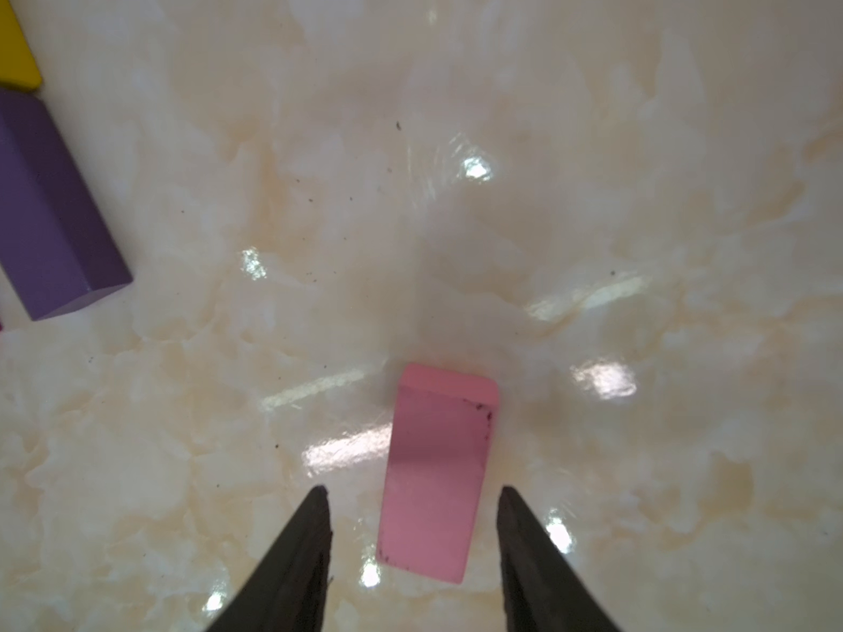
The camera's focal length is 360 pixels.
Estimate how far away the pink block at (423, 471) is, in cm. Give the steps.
True size ≈ 2.8 cm
Opposite edges: (387, 464), (482, 483)
Size in the image = √((482 - 387)² + (483 - 464)²) = 97 px
Depth = focal length × true size / size in the image = 360 × 2.8 / 97 = 10.4 cm
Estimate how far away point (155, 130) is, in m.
0.116
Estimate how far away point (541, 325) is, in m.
0.111
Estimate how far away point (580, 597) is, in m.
0.062
